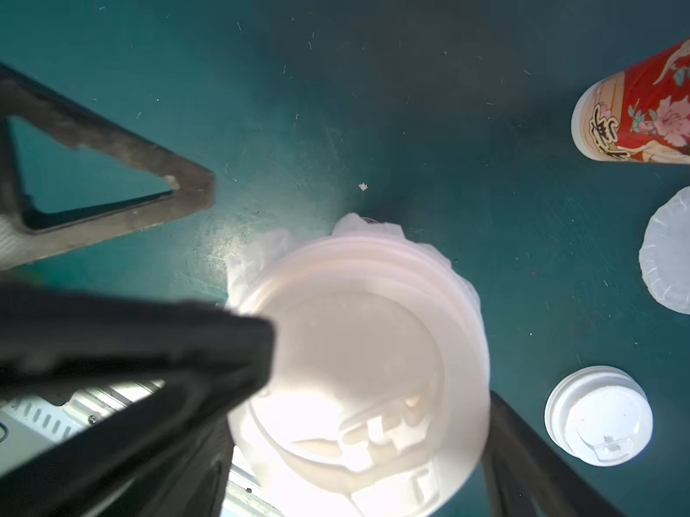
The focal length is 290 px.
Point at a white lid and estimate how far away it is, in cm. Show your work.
Pixel: (599, 416)
Edges: (561, 381), (638, 452)
Apparent span = √((638 − 561)² + (452 − 381)²) = 105 px
Real span ≈ 9.6 cm
Distance = focal length × real span / apparent span = 290 × 9.6 / 105 = 26.5 cm
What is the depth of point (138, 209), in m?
0.098
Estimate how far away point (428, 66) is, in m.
0.239
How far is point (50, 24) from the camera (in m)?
0.241
